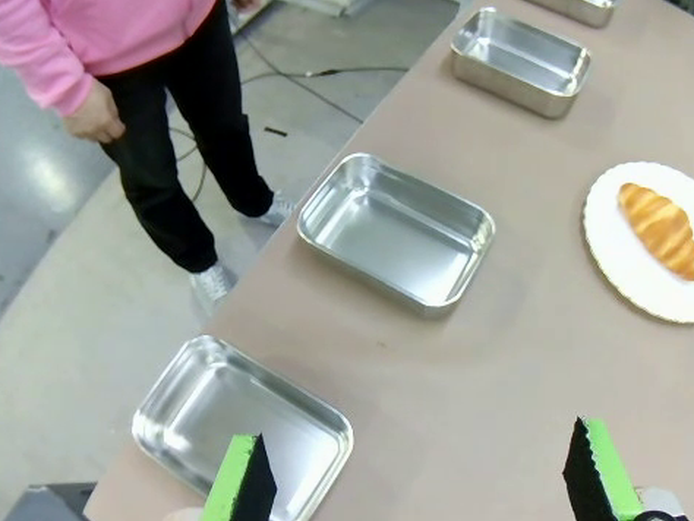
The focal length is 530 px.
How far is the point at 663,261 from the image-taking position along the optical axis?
53.7cm

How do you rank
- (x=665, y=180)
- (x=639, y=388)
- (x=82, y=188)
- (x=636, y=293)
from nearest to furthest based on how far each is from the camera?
(x=639, y=388), (x=636, y=293), (x=665, y=180), (x=82, y=188)

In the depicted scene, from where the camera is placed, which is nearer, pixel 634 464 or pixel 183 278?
pixel 634 464

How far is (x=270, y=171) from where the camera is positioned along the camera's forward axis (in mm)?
1773

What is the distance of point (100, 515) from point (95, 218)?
1.504 m

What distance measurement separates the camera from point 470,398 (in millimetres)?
499

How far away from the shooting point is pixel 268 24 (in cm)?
214.3

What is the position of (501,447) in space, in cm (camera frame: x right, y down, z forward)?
(14.8, 17.9, 47.4)

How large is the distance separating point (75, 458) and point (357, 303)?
1286 millimetres

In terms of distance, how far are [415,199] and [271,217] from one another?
112.3cm

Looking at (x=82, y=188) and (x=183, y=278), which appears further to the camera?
(x=82, y=188)

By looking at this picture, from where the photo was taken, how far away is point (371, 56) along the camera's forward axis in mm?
2013

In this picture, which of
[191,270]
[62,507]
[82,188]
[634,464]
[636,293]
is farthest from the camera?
[82,188]

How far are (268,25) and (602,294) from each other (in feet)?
6.596

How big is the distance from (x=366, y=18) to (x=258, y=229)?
110.2cm

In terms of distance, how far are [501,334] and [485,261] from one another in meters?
0.086

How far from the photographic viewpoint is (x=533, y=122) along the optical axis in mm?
665

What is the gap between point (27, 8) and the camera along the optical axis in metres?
0.591

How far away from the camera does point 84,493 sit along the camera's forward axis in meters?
1.007

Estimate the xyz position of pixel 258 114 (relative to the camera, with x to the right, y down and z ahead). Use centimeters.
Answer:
(-32.8, -53.8, 189.8)

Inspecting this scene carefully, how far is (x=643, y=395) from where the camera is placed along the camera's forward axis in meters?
0.486

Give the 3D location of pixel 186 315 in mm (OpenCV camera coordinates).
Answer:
(-490, 162, 1567)

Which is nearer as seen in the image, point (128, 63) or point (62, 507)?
point (128, 63)
